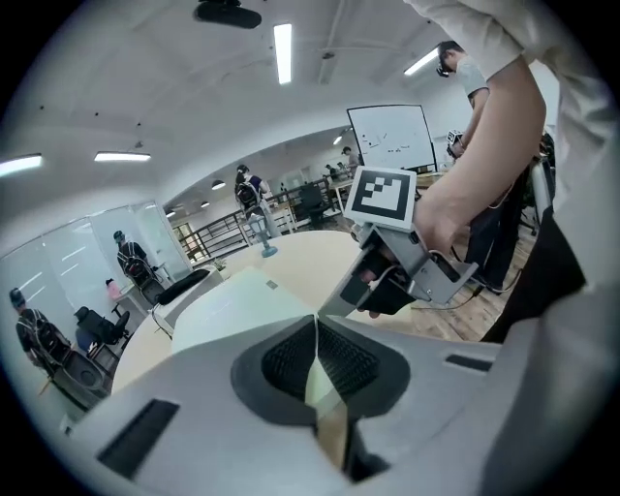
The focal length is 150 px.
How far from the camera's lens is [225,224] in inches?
155.86

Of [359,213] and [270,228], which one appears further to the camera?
[270,228]

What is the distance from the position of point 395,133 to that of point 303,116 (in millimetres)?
2483

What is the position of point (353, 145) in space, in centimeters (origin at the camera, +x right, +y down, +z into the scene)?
(125.3, -309.6, 392.1)

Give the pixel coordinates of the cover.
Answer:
(242, 308)

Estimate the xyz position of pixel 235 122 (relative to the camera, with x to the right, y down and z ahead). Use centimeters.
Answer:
(-178.7, -287.9, 257.0)

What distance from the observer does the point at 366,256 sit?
0.134m

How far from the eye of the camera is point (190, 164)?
2774mm

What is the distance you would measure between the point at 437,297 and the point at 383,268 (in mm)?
61

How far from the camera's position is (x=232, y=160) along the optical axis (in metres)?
2.965

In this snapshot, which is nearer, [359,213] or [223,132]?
[359,213]

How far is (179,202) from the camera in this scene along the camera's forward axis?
367.2 cm

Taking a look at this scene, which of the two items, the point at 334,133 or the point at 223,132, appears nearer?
the point at 223,132

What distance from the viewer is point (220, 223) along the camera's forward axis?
395.0 cm

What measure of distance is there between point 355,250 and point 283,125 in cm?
378.3

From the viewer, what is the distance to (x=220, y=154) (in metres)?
2.845

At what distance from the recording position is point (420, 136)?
1.385m

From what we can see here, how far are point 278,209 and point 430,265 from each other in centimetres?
295.0
